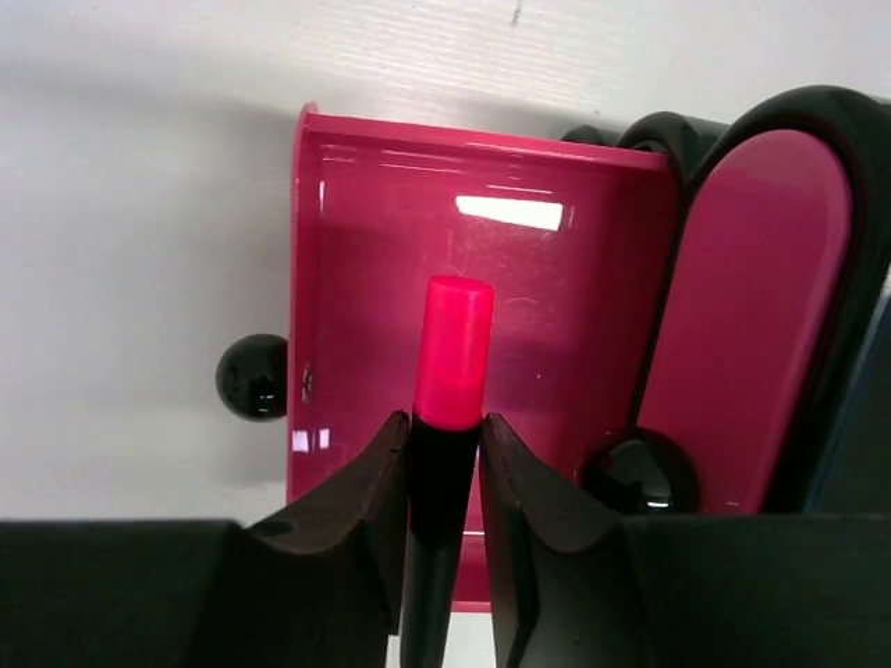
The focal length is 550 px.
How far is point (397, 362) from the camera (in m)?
0.20
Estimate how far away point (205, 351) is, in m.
0.26
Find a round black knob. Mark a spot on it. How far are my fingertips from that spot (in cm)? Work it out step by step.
Where the fingertips would meet: pixel (445, 420), depth ≈ 14.9 cm
Round black knob: pixel (252, 369), depth ≈ 18.0 cm
Forward = object depth - fingertip depth = 18.0 - 14.9 = 3.1 cm
Right of the fingertips ≈ -6.4 cm
Down from the fingertips ≈ -1.2 cm
Distance = √(forward² + right² + down²) = √(3.1² + (-6.4)² + (-1.2)²) = 7.2 cm
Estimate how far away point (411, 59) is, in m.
0.24
